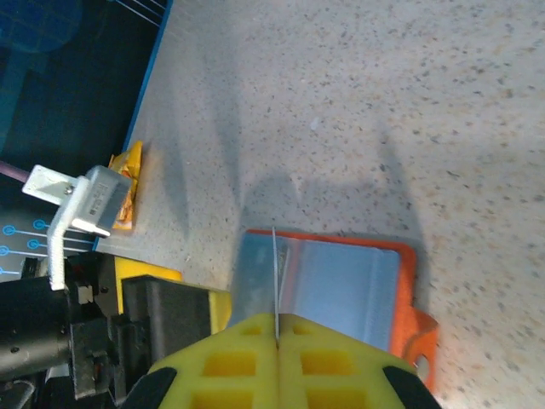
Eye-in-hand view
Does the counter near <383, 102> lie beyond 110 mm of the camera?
yep
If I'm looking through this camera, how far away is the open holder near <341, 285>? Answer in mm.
approx. 183 mm
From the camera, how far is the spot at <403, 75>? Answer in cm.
approx. 20.0 cm
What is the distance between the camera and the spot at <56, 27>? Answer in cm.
approx. 56.1 cm
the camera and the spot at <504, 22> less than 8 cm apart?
nope
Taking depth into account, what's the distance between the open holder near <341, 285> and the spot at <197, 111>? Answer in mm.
approx. 307 mm
